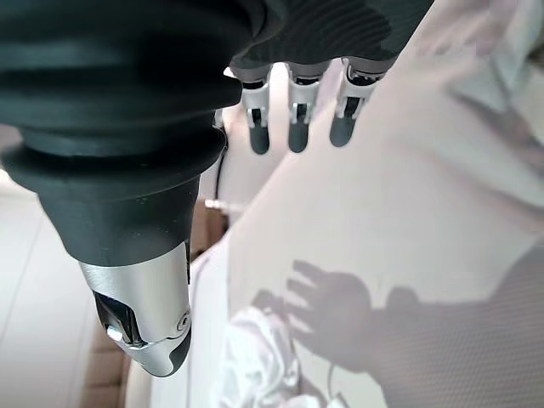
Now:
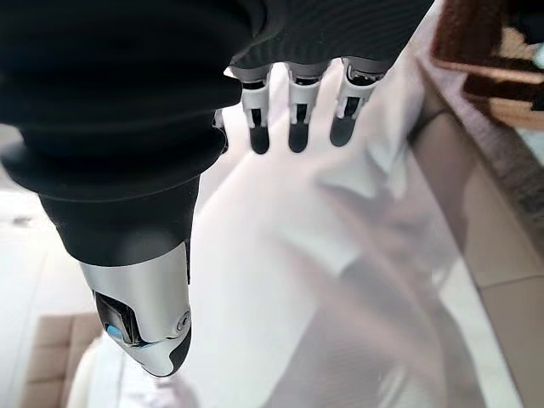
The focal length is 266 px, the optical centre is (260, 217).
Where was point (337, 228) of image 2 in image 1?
[466, 172]
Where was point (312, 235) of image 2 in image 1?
[443, 178]
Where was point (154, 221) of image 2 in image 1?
on the gripper
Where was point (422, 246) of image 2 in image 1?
out of view
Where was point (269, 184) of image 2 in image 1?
[383, 136]
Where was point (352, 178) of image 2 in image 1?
[470, 126]
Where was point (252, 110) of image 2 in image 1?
on the gripper
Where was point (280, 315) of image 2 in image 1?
[425, 251]
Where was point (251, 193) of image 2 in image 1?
[362, 147]
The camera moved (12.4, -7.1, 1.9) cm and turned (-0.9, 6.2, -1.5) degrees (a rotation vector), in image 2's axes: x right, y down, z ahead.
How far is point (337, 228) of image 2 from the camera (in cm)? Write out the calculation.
Match in image 1: (466, 172)
Lens distortion: small
With the camera's turn undone = (466, 172) rotated by (0.9, -6.2, 1.5) degrees = (425, 176)
Parallax in x = 425 - 337 = 88 px
Pixels from centre = 425 - 260 = 165 px
Depth = (focal length * move right - pixels from centre * move ahead) / parallax = (266 * 12.4 - 165 * 1.9) / 88 = (3298.4 - 313.5) / 88 = 2984.9 / 88 = 33.9 cm
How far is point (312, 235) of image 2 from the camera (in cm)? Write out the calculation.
Match in image 1: (443, 178)
Lens distortion: small
With the camera's turn undone = (443, 178) rotated by (0.9, -6.2, 1.5) degrees = (405, 181)
Parallax in x = 405 - 312 = 93 px
Pixels from centre = 405 - 260 = 145 px
Depth = (focal length * move right - pixels from centre * move ahead) / parallax = (266 * 12.4 - 145 * 1.9) / 93 = (3298.4 - 275.5) / 93 = 3022.9 / 93 = 32.5 cm
